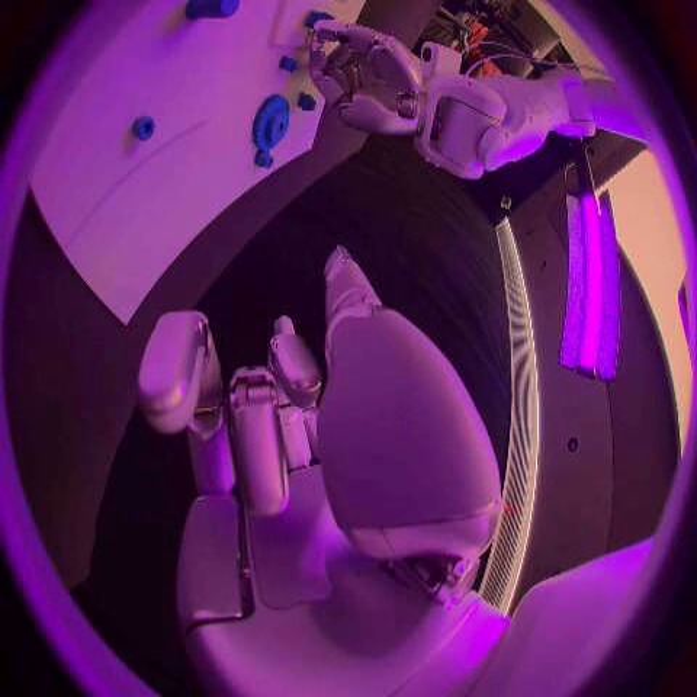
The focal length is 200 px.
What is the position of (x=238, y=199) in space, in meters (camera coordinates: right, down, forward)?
(-0.159, -0.180, 0.240)

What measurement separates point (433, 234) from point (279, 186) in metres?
1.130

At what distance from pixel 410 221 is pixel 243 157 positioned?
1.116 metres

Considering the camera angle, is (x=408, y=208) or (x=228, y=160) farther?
(x=408, y=208)

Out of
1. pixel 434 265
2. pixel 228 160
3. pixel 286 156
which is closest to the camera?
pixel 228 160

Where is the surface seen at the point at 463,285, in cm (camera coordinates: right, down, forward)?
(79.5, -32.6, 112.1)

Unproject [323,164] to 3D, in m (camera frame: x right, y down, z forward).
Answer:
(-0.055, -0.400, 0.446)

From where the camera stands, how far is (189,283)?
233mm

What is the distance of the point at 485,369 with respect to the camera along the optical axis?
101.6 centimetres

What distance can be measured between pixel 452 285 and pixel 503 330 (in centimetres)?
64.4

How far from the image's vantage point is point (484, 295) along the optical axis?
1.218m

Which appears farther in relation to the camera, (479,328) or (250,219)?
(479,328)

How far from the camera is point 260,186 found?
27.1 centimetres

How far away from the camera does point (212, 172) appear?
0.507 feet

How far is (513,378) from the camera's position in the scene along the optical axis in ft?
3.753

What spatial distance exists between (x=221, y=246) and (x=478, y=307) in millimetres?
1420

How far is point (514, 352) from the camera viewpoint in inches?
48.24

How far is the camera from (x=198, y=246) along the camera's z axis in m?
0.212

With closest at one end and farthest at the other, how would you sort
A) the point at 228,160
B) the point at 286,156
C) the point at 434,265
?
the point at 228,160
the point at 286,156
the point at 434,265

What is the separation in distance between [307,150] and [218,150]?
0.237 m

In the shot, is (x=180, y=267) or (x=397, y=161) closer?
(x=180, y=267)

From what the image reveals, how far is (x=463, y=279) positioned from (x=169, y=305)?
1.443 metres

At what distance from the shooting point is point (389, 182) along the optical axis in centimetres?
111.0
